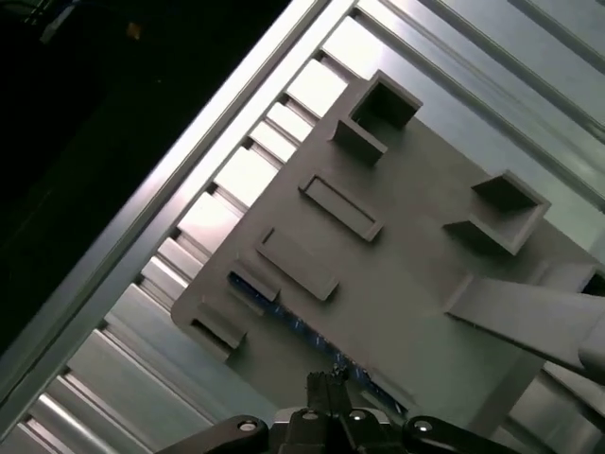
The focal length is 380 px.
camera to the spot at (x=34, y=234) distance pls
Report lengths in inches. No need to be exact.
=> 41
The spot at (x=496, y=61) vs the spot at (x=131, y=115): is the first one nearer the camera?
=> Yep.
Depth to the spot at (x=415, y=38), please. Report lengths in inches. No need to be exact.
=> 10
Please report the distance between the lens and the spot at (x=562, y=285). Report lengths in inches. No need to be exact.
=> 9
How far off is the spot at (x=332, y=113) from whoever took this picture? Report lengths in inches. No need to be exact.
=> 10
